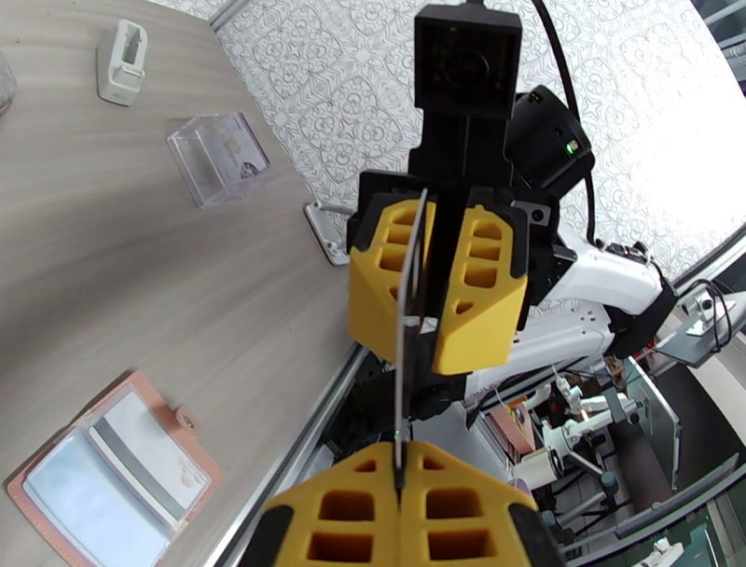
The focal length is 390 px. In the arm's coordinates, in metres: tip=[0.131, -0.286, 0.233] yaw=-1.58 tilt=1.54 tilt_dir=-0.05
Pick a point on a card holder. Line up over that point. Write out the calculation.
Card holder: at (117, 485)
Where the gripper would land: (111, 524)
Error right in the picture ~ -0.005 m
Error up in the picture ~ 0.031 m
Picture right, in the arm's axes = (cos(yaw), sin(yaw)) = (cos(-1.58), sin(-1.58)) = (-0.009, -1.000)
Picture up, in the arm's axes = (-sin(yaw), cos(yaw)) = (1.000, -0.009)
Move = error right * picture right + error up * picture up = -0.005 * (-0.009, -1.000) + 0.031 * (1.000, -0.009) = (0.031, 0.005) m
Goal = tip + move = (0.131, -0.286) + (0.031, 0.005) = (0.162, -0.281) m
Distance to move = sqrt(0.031**2 + 0.005**2) = 0.031 m
Lined up before the move (within 0.02 m)? 0.031 >= 0.02, so no
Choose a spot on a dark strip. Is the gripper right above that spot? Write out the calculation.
Dark strip: at (141, 473)
Where the gripper would land: (111, 524)
Error right in the picture ~ 0.008 m
Error up in the picture ~ 0.052 m
Picture right, in the arm's axes = (cos(yaw), sin(yaw)) = (cos(-1.58), sin(-1.58)) = (-0.009, -1.000)
Picture up, in the arm's axes = (-sin(yaw), cos(yaw)) = (1.000, -0.009)
Move = error right * picture right + error up * picture up = 0.008 * (-0.009, -1.000) + 0.052 * (1.000, -0.009) = (0.052, -0.008) m
Goal = tip + move = (0.131, -0.286) + (0.052, -0.008) = (0.183, -0.294) m
Distance to move = sqrt(0.052**2 + (-0.008)**2) = 0.053 m
Lined up (within 0.02 m)? 0.053 >= 0.02, so no
